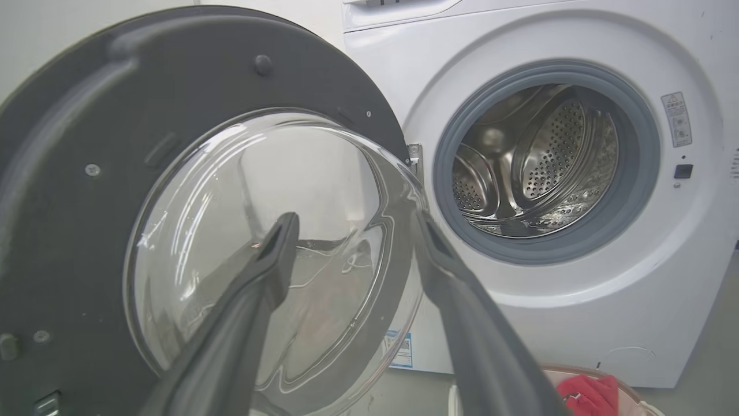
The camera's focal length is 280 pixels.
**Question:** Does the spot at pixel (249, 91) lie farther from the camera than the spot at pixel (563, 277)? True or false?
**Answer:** false

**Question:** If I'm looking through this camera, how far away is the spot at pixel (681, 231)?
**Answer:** 17.1 inches

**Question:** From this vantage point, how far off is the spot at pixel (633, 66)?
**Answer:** 14.9 inches

